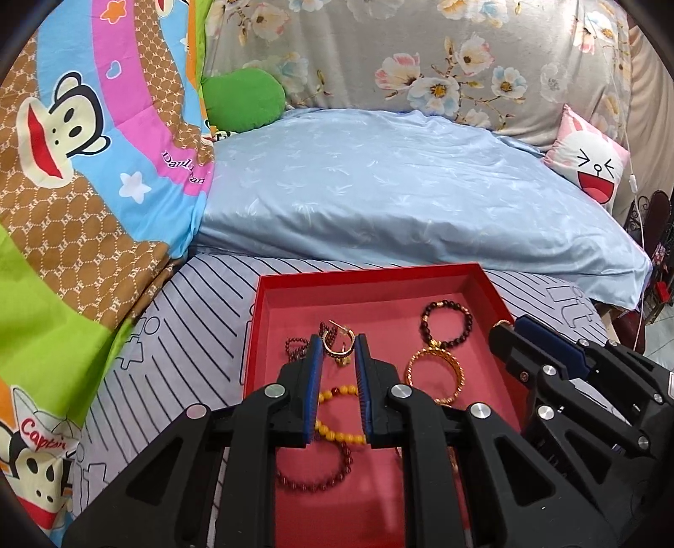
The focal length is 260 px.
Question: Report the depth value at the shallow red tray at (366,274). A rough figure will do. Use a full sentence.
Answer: The distance from the camera to the shallow red tray at (366,274) comes out to 258 millimetres.

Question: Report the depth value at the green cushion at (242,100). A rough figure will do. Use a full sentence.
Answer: The distance from the camera to the green cushion at (242,100) comes out to 712 millimetres.

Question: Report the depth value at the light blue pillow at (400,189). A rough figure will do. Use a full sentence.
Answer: The distance from the camera to the light blue pillow at (400,189) comes out to 418 millimetres.

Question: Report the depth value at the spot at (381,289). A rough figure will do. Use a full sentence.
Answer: The distance from the camera to the spot at (381,289) comes out to 273 millimetres.

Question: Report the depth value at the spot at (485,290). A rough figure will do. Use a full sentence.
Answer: The distance from the camera to the spot at (485,290) comes out to 249 millimetres.

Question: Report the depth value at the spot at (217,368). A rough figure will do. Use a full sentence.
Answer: The distance from the camera to the spot at (217,368) comes out to 223 millimetres.

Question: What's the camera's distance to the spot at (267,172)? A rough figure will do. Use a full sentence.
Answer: Measured from the camera, the spot at (267,172) is 463 millimetres away.

